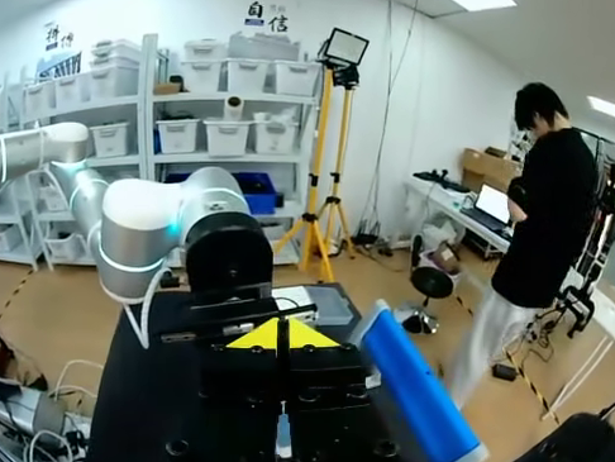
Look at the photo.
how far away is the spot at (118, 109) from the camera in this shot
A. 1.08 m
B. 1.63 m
B
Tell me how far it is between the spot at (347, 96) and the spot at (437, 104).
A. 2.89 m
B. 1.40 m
B
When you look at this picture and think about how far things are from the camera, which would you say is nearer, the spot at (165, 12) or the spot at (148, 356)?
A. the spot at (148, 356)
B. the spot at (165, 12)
A
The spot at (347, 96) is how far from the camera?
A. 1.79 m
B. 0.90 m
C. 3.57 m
A
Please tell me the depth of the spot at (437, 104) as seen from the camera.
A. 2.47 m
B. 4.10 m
A
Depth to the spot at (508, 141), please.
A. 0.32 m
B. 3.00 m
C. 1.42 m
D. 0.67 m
B
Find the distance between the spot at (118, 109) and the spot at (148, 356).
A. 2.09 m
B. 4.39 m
A
